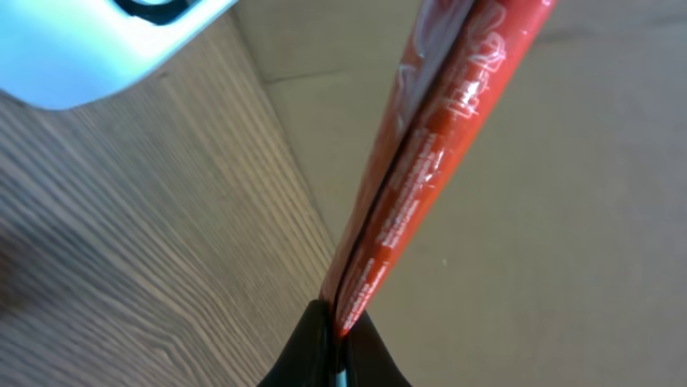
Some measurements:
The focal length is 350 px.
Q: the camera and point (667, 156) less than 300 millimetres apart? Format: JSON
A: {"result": true}
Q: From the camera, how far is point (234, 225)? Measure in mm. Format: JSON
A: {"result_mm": 233}
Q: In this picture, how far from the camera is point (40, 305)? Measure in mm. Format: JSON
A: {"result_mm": 143}
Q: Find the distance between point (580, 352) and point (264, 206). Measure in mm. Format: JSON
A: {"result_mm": 327}
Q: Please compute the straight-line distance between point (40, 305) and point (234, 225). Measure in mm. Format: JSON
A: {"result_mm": 108}
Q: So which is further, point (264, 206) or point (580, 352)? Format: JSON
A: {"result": "point (580, 352)"}
